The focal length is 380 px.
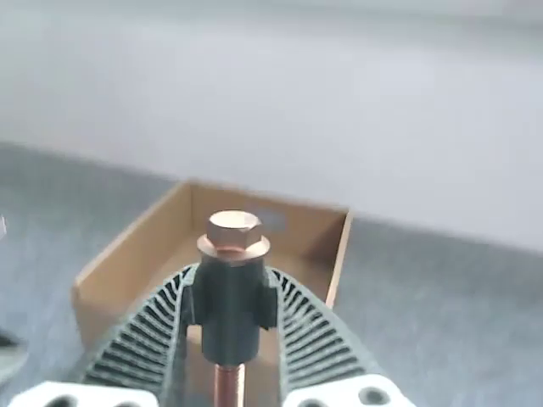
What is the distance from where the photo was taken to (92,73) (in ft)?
2.074

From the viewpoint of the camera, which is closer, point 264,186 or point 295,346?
point 295,346

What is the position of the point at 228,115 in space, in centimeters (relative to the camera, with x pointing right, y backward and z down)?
(-7.6, -60.0, -13.8)

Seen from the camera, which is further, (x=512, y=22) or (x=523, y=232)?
(x=523, y=232)

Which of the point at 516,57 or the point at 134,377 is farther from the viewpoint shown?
the point at 516,57

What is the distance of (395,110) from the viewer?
20.75 inches

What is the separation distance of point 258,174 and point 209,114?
0.124m

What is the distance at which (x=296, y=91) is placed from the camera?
553 millimetres

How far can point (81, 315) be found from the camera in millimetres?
329

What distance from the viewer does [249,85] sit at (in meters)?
0.568

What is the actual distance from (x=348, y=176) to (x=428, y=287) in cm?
20.8

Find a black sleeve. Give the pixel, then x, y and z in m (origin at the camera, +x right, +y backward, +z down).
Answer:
(231, 309), at (-0.014, -0.116, 0.032)

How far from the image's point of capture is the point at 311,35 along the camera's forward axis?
1.688 feet

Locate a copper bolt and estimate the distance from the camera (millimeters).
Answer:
(232, 233), 113 millimeters

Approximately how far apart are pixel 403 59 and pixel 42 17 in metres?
0.562

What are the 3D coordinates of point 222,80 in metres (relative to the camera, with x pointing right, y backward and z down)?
(-0.082, -0.577, -0.186)

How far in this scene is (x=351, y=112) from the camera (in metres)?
0.546

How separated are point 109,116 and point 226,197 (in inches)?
12.58

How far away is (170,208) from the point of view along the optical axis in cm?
45.5
